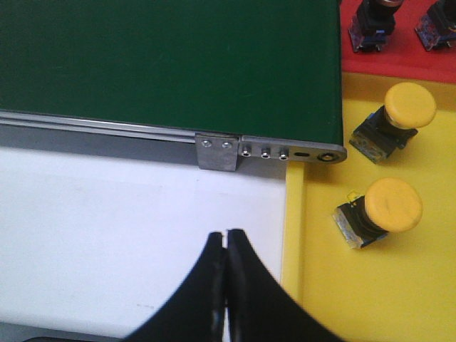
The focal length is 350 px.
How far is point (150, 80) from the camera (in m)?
0.274
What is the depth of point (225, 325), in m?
0.090
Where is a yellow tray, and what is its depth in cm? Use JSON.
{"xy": [388, 291], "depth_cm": 28.7}
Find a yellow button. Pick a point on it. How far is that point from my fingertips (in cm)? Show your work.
Where the fingertips would meet: pixel (234, 259), depth ≈ 11.7 cm
Yellow button: pixel (393, 203), depth ≈ 23.6 cm
Ahead = object depth − fingertip depth = 23.6 − 11.7 = 11.9 cm
Right of the fingertips ≈ 10.9 cm
Down from the fingertips ≈ -0.5 cm
Total distance = √(ahead² + right² + down²) = √(11.9² + 10.9² + (-0.5)²) = 16.1 cm
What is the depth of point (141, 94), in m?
0.269
